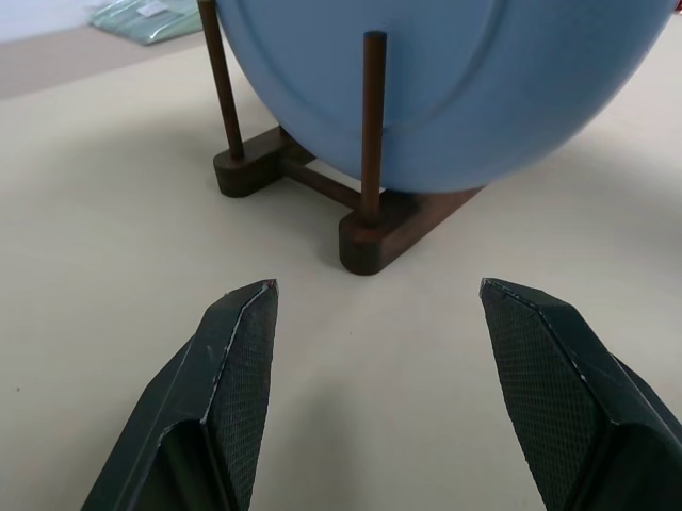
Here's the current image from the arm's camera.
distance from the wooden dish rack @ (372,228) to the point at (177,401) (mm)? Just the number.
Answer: 139
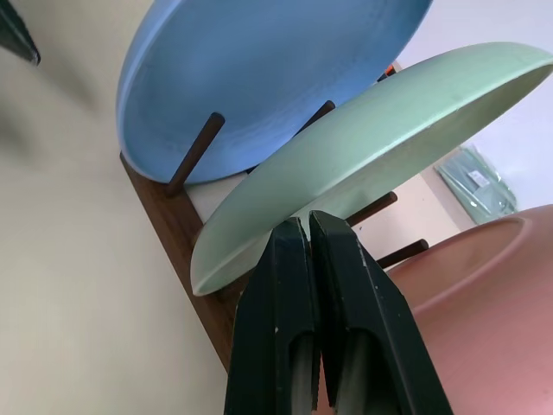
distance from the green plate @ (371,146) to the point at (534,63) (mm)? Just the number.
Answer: 61
